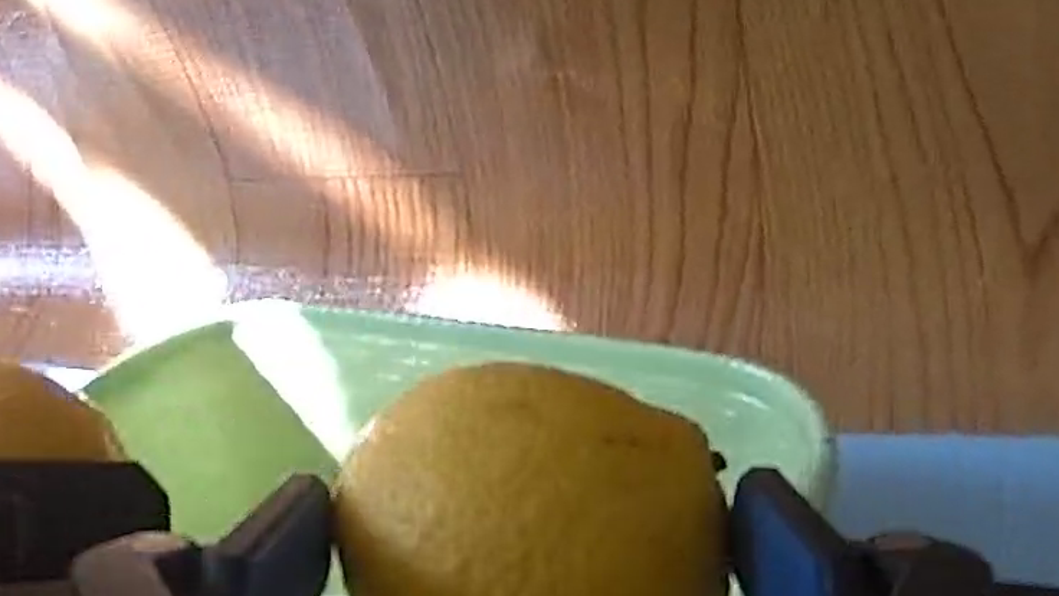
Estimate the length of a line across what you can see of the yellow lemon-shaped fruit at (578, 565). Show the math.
Physical size ≈ 4.5 cm
Opposite edges: (344, 573), (722, 561)
Size in the image = √((722 − 344)² + (573 − 561)²) = 378 px
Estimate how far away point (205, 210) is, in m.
0.371
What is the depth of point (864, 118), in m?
0.276
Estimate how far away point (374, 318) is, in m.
0.258
